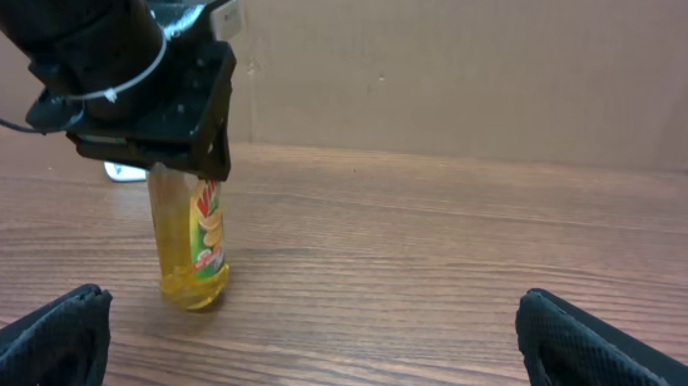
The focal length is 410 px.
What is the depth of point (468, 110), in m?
0.592
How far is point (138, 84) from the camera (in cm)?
19.3
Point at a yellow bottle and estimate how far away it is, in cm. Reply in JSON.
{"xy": [183, 196], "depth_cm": 27.3}
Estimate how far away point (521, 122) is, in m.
0.589
